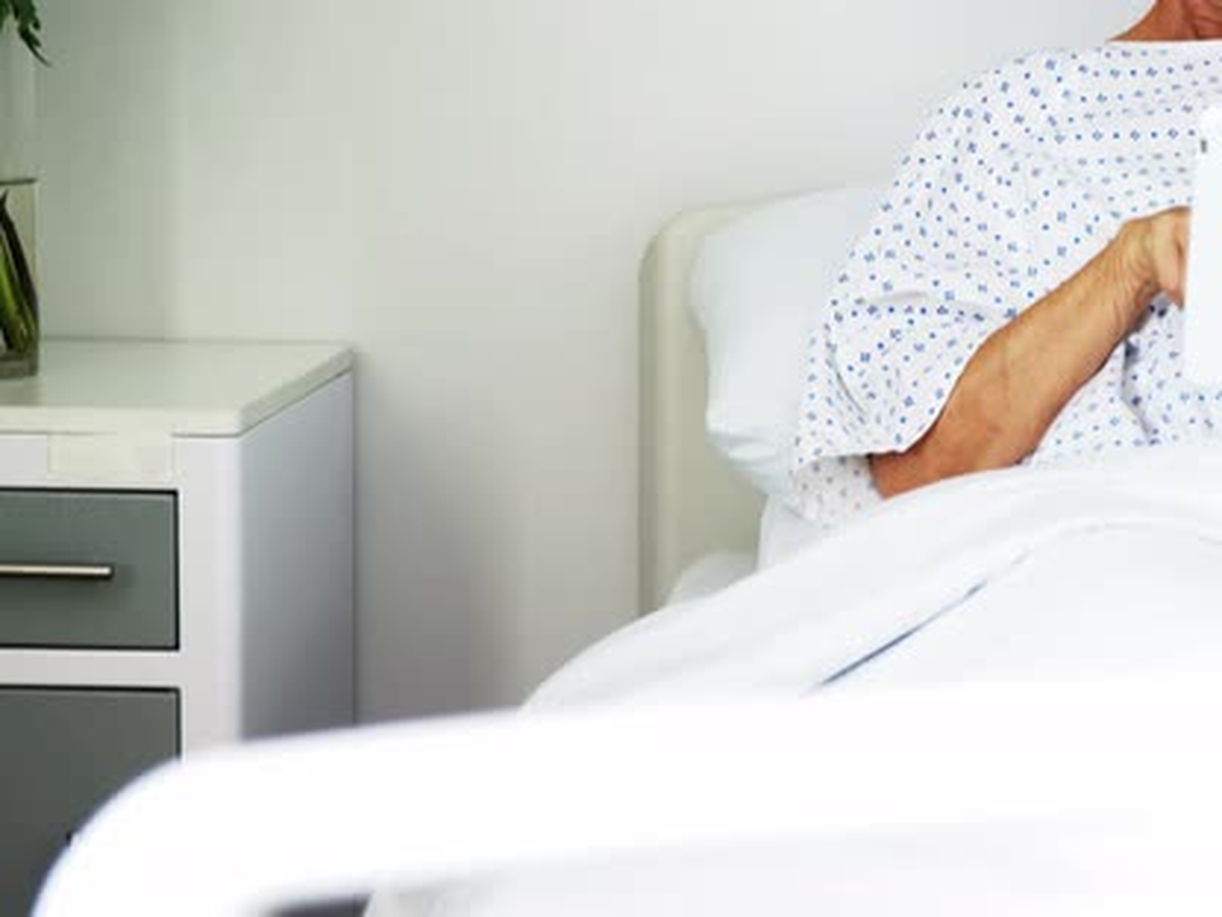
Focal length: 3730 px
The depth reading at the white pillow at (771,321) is 10.6ft.
